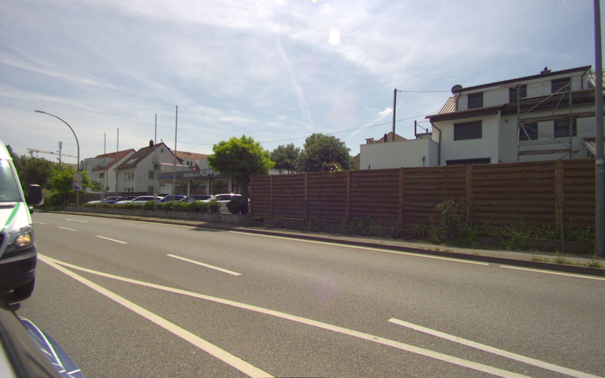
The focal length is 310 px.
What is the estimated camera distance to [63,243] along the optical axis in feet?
33.9

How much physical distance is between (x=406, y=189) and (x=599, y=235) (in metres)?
4.34

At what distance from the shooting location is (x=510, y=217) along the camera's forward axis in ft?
25.8

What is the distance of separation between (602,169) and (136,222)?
65.7 feet

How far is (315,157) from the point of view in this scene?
175 feet

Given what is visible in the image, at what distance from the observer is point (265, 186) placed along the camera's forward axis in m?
13.5

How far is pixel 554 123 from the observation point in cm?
2014

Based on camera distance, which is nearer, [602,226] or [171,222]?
[602,226]

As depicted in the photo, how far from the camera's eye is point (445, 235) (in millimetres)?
8536

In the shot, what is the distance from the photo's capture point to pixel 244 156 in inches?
598

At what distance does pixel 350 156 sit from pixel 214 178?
95.9 ft

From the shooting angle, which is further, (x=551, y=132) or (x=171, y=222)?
(x=551, y=132)

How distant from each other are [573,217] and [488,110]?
49.8 ft

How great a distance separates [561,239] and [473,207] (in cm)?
192

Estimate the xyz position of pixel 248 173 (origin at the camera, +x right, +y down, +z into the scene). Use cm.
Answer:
(-244, -72, 1559)

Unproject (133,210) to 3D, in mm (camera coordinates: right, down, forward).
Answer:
(-12350, 1624, 23629)

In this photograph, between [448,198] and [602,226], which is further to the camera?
[448,198]

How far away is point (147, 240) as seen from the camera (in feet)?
34.9

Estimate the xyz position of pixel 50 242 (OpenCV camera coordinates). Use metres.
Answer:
(-8.24, 1.77, 10.46)

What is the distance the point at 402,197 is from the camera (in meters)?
9.61

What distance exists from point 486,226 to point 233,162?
35.8 ft

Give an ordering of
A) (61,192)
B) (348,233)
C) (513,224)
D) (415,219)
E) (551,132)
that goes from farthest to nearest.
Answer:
1. (61,192)
2. (551,132)
3. (348,233)
4. (415,219)
5. (513,224)

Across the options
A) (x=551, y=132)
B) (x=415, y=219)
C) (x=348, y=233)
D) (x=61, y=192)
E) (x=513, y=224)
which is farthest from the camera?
(x=61, y=192)
